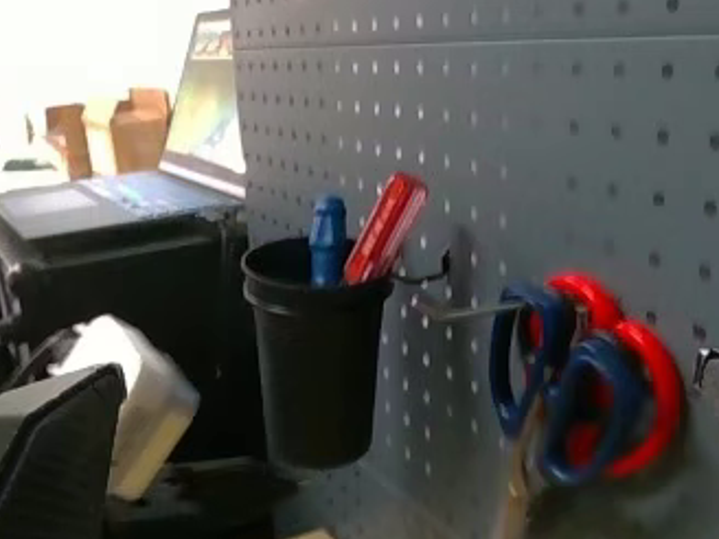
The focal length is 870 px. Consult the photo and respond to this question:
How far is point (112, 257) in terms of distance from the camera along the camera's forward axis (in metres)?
0.826

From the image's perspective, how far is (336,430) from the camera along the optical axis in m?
0.485

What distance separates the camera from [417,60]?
46.4 cm

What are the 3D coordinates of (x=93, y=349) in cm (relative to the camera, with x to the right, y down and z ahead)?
(-8.6, 2.6, 27.3)

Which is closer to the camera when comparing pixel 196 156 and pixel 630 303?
pixel 630 303

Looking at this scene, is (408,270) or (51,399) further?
(408,270)

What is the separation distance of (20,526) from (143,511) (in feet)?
0.689

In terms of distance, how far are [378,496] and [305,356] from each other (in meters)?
0.188

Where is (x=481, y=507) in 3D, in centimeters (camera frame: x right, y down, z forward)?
(6.9, 13.6, 48.8)

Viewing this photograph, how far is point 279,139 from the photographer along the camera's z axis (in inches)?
25.55

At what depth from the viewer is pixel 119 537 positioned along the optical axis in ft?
0.870

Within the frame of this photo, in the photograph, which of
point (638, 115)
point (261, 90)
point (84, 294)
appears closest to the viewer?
point (638, 115)

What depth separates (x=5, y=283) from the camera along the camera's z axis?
82.0cm

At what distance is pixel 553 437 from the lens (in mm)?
382

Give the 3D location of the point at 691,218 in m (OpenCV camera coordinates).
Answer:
(0.121, -0.018, 0.323)

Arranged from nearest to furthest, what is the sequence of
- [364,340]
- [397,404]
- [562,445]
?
[562,445], [364,340], [397,404]

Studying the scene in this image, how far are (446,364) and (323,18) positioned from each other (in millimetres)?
232

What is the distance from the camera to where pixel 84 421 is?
0.300 feet

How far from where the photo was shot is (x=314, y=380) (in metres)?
0.468

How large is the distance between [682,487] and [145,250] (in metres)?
0.604

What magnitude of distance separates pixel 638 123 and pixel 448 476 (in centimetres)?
25.5

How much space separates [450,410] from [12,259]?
506 millimetres

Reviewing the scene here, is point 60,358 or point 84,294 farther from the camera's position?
point 84,294
